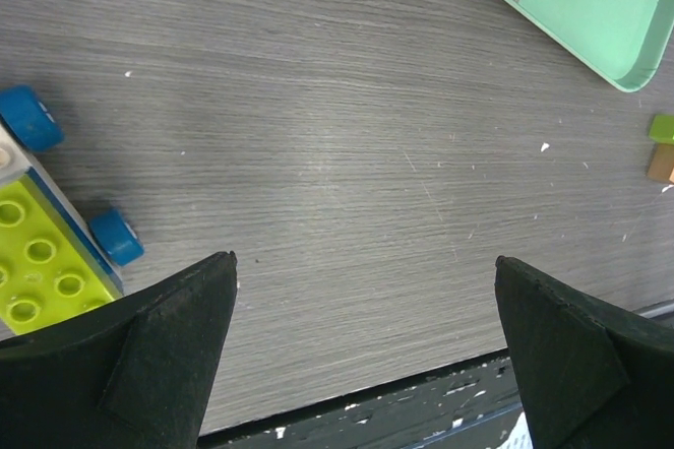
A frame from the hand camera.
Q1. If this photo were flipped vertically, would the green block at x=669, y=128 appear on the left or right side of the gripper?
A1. Right

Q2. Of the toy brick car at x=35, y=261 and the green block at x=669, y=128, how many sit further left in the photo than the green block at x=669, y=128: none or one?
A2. One

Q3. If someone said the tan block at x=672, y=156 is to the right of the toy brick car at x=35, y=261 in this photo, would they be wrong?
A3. No

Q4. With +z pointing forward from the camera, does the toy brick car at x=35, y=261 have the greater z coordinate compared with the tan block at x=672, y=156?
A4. No

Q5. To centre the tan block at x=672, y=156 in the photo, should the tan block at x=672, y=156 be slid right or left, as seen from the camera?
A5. Left

